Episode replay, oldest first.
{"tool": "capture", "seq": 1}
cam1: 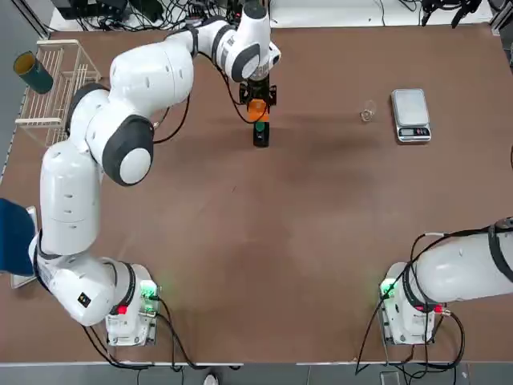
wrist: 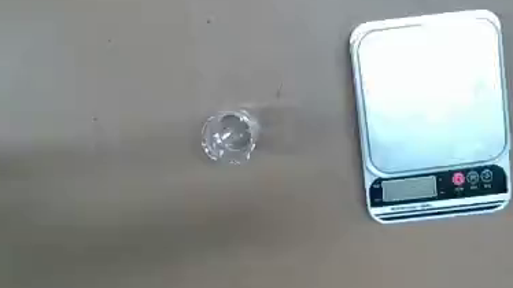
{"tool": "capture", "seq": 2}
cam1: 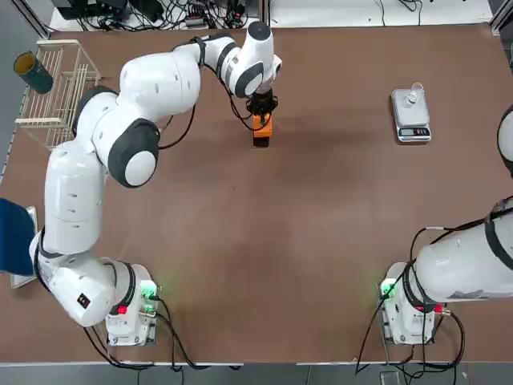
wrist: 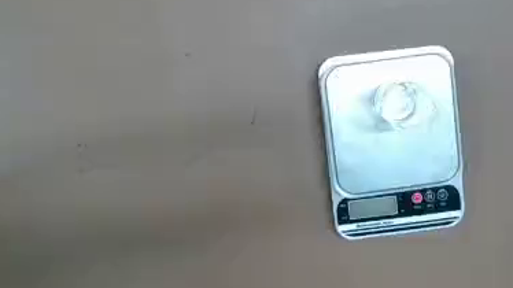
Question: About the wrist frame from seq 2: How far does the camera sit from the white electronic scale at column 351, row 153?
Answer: 57.0 cm.

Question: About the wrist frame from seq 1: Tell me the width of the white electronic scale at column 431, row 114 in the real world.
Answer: 14.8 cm.

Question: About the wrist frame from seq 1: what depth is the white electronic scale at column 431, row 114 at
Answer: 51.4 cm.

